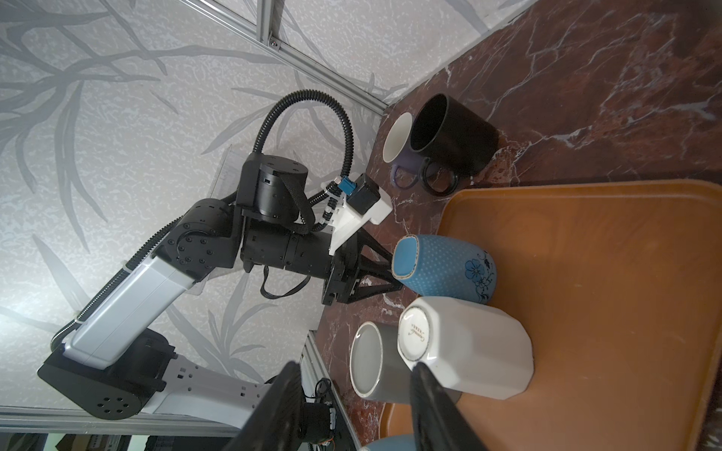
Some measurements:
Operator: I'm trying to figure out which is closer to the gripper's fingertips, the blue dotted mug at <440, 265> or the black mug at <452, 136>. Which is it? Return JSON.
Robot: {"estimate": "blue dotted mug"}
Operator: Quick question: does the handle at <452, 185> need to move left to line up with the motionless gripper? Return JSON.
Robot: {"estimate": true}
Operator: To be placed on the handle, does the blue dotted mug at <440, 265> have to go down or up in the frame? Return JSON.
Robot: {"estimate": "up"}
